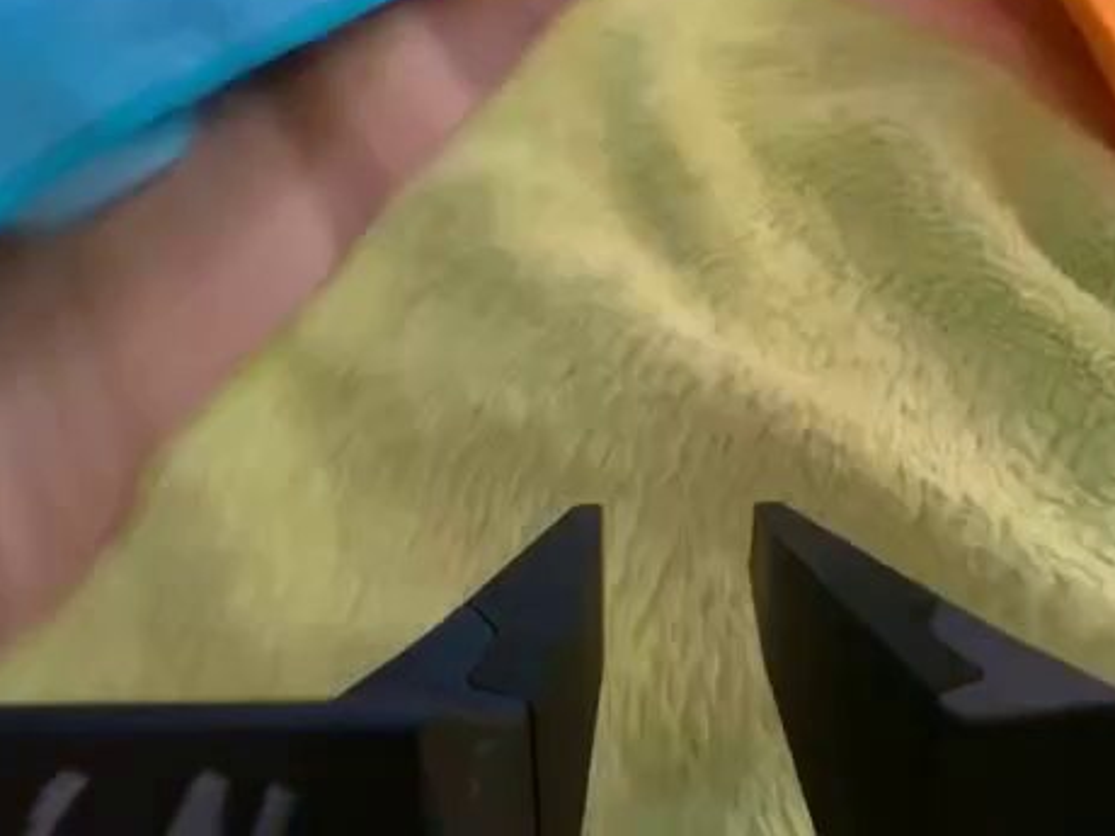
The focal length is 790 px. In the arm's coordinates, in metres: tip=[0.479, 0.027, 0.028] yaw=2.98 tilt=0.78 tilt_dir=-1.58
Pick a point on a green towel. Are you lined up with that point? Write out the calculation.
Green towel: pixel (769, 270)
Where the gripper would land if lowered straight down: (693, 578)
Error right in the picture ≈ 0.017 m
Error up in the picture ≈ 0.062 m
Picture right, in the arm's axes = (cos(yaw), sin(yaw)) = (cos(2.98), sin(2.98)) = (-0.987, 0.161)
Picture up, in the arm's axes = (-sin(yaw), cos(yaw)) = (-0.161, -0.987)
Move = error right × picture right + error up × picture up = 0.017 × (-0.987, 0.161) + 0.062 × (-0.161, -0.987) = (-0.027, -0.058) m
Goal = tip + move = (0.479, 0.027) + (-0.027, -0.058) = (0.452, -0.031) m
Length of the move = √((-0.027)² + (-0.058)²) = 0.064 m
Lined up (within 0.02 m)? 0.064 ≥ 0.02, so no
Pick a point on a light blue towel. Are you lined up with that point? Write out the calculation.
Light blue towel: pixel (3, 64)
Where the gripper would land if lowered straight down: (693, 578)
Error right in the picture ≈ -0.137 m
Error up in the picture ≈ 0.103 m
Picture right, in the arm's axes = (cos(yaw), sin(yaw)) = (cos(2.98), sin(2.98)) = (-0.987, 0.161)
Picture up, in the arm's axes = (-sin(yaw), cos(yaw)) = (-0.161, -0.987)
Move = error right × picture right + error up × picture up = -0.137 × (-0.987, 0.161) + 0.103 × (-0.161, -0.987) = (0.119, -0.124) m
Goal = tip + move = (0.479, 0.027) + (0.119, -0.124) = (0.598, -0.097) m
Length of the move = √(0.119² + (-0.124)²) = 0.172 m
Lined up (within 0.02 m)? 0.172 ≥ 0.02, so no
